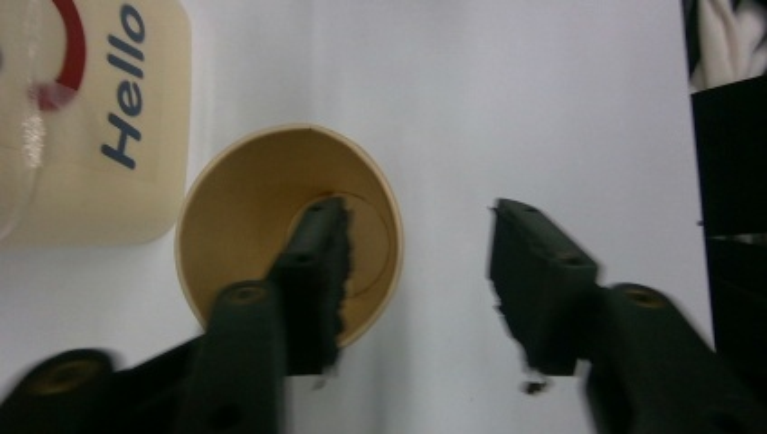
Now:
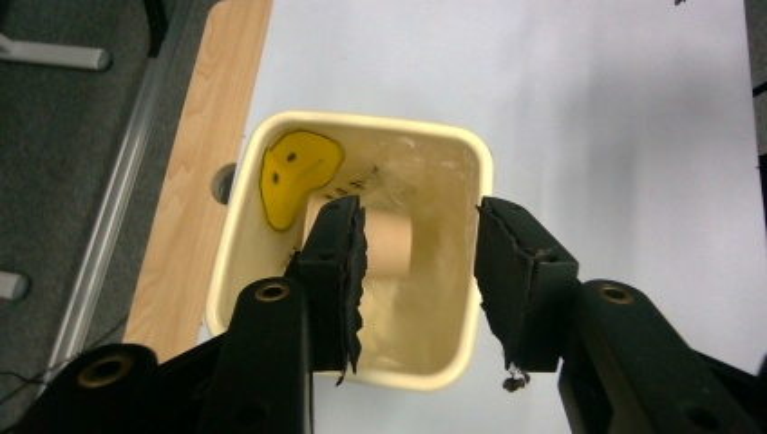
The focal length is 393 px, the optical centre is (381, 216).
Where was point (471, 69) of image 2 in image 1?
out of view
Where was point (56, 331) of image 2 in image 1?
out of view
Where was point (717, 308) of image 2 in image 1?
[602, 84]
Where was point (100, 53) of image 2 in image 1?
out of view
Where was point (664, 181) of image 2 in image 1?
out of view
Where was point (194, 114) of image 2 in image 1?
out of view
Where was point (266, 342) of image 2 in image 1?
on the gripper
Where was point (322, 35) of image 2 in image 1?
out of view
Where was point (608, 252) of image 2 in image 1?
[426, 24]
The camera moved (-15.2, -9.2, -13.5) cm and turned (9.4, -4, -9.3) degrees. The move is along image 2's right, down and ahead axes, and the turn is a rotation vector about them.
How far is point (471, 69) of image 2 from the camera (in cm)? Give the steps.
Same point in image 1: out of view, so can't triangulate
Depth ≈ 41.0 cm
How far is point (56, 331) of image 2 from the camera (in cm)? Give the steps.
Same point in image 1: out of view, so can't triangulate
Depth ≈ 107.1 cm
